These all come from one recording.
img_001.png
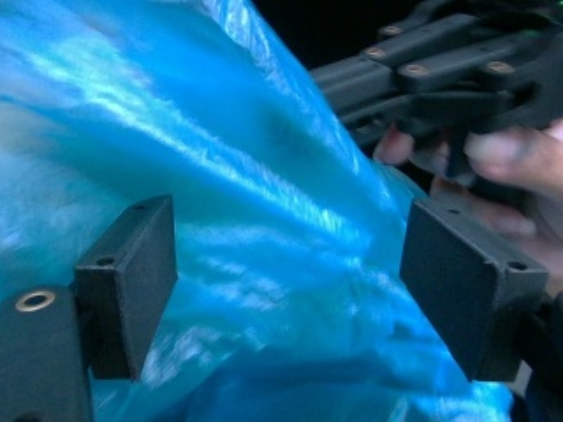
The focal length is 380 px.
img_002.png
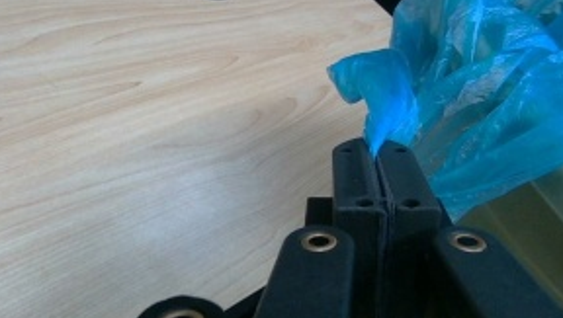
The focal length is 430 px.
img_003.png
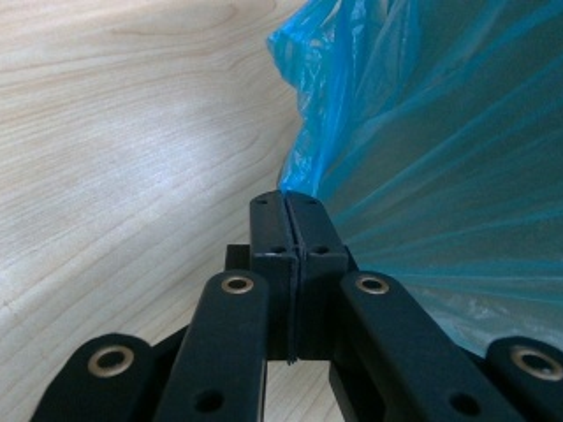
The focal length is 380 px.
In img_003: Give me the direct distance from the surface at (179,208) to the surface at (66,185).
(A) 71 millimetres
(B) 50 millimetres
B
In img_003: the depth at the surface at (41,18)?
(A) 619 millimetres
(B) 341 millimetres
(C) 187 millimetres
C
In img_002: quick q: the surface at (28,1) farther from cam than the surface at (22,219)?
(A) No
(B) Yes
B
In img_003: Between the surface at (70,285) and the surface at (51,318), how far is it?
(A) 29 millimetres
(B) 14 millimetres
B
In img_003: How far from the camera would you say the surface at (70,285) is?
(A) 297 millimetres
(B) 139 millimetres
B
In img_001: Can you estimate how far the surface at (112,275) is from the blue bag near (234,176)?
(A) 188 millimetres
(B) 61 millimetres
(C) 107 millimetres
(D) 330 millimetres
B
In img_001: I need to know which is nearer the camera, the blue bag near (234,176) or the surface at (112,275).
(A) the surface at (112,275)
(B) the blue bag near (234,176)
A
